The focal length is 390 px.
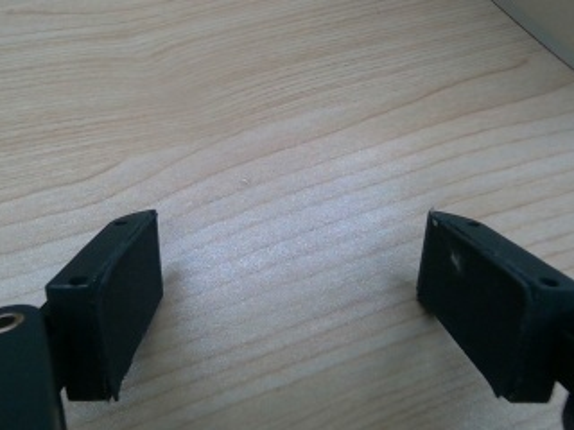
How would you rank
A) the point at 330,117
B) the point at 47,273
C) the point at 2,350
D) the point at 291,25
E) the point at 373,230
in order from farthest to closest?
the point at 291,25 → the point at 330,117 → the point at 373,230 → the point at 47,273 → the point at 2,350

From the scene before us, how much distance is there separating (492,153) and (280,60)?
0.091 metres

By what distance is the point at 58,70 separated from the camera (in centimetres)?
14.7

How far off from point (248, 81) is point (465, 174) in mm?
90

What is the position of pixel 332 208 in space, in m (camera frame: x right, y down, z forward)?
(0.015, -0.002, 0.134)

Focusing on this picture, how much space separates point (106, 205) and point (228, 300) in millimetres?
51

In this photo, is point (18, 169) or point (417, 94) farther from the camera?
point (417, 94)

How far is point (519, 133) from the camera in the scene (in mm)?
159

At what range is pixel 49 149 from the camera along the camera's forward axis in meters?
0.129

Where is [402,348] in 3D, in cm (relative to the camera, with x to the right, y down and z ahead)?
(3.3, 3.9, 11.6)

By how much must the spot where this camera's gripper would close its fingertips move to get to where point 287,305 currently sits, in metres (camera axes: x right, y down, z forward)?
(0.001, 0.020, 0.004)

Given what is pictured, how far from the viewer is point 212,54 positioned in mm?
163

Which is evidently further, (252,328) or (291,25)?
(291,25)

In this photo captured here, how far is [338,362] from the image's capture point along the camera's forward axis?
0.112 metres

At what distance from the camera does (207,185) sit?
0.133m

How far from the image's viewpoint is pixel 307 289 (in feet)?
0.396

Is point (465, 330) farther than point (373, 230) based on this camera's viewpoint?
No

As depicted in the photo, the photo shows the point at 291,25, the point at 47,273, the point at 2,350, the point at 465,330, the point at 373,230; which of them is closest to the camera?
the point at 2,350

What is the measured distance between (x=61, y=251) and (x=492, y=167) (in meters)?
0.151

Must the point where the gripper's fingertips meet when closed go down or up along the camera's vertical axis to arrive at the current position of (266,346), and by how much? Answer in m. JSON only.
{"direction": "down", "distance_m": 0.030}

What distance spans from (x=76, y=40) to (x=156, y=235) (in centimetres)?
11.9

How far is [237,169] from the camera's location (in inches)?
5.43

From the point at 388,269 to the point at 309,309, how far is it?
0.095 feet

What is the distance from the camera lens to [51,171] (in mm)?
125

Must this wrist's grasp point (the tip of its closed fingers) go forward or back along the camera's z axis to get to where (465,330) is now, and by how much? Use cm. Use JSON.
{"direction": "back", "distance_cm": 2.9}

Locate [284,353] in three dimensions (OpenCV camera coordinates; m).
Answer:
(-0.001, 0.040, 0.111)

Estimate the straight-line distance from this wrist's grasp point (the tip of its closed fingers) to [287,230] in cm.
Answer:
1.5
